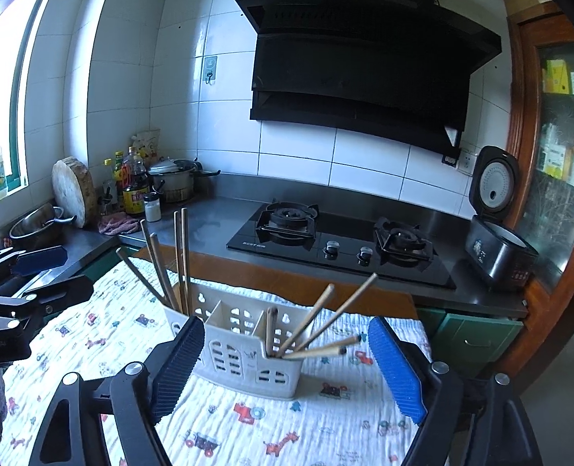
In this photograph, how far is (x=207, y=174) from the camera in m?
1.06

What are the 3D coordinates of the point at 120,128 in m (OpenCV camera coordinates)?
(-0.794, -0.526, 0.908)

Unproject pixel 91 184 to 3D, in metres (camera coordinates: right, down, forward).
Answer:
(-0.720, -0.202, 0.686)

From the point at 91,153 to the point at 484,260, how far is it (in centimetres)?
161.0

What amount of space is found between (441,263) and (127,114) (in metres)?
1.53

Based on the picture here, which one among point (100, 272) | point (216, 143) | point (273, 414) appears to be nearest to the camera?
point (273, 414)

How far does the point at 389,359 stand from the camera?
0.288ft

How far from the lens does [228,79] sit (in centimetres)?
95.4

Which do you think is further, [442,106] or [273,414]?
[442,106]

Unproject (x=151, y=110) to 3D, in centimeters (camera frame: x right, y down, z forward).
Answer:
(-72.9, -68.9, 107.3)

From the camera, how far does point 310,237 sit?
0.84m

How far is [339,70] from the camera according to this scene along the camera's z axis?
78.0 cm

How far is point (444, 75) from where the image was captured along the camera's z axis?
67.4 centimetres

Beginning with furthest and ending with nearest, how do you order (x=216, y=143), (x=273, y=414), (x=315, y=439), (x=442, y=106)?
1. (x=216, y=143)
2. (x=442, y=106)
3. (x=273, y=414)
4. (x=315, y=439)

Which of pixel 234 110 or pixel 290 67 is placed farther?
pixel 234 110

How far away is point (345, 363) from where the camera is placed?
0.37m

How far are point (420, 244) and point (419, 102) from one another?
1.825 ft

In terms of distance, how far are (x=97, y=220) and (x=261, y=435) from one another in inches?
37.72

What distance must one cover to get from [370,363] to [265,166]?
93.7 centimetres

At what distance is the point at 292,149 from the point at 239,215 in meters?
0.37

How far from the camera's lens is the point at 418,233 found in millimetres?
852

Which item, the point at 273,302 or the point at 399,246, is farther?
the point at 399,246

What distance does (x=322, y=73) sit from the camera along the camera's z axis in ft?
2.62
